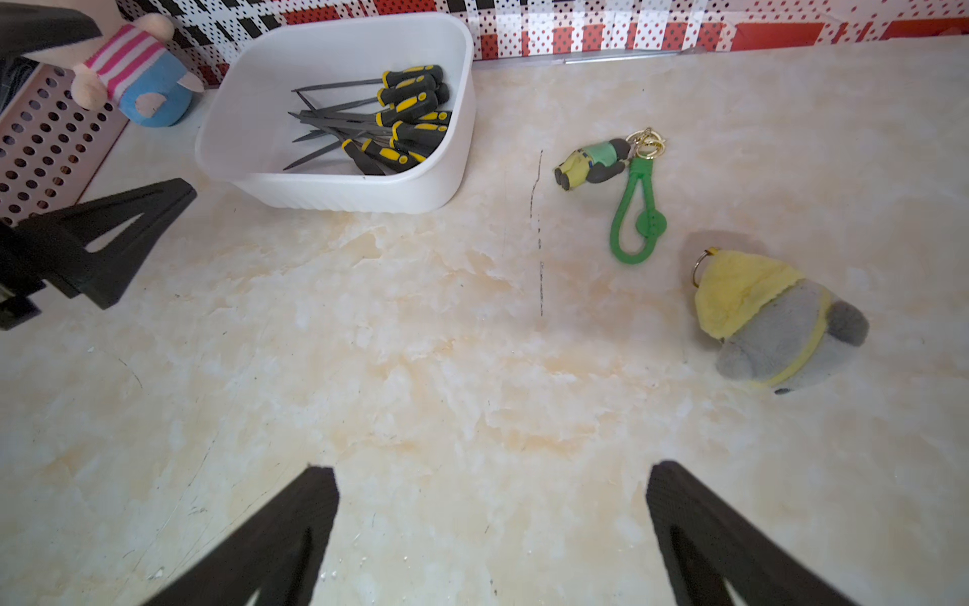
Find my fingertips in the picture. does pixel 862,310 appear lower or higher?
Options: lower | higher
higher
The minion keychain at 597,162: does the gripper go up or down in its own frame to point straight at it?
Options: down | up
up
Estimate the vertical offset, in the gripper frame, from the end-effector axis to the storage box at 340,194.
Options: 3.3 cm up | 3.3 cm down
3.3 cm up
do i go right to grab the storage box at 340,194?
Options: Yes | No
No
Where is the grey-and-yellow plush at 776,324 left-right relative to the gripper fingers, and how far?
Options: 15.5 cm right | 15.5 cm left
15.5 cm right
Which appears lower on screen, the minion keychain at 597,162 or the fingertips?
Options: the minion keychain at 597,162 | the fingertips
the fingertips
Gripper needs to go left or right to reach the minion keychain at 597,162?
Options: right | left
right
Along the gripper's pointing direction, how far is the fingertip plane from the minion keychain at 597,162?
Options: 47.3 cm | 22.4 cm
22.4 cm
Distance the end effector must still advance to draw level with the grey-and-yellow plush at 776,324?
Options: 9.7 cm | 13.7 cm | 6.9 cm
9.7 cm
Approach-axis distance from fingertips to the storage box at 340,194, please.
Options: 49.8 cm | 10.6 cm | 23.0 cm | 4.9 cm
23.0 cm
